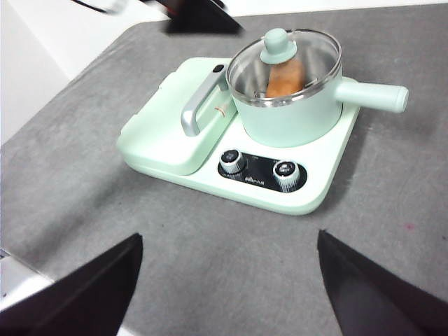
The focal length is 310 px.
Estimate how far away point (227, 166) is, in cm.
44.9
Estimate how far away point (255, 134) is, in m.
0.467
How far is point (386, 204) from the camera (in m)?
0.415
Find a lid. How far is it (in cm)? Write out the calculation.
Location: (315, 48)
Edges: (229, 85), (339, 45)
Span in pixels = √((339 - 229)² + (85 - 45)²) = 117 px
Real span ≈ 15.6 cm
Depth = focal length · real span / span in pixels = 310 · 15.6 / 117 = 41.3 cm
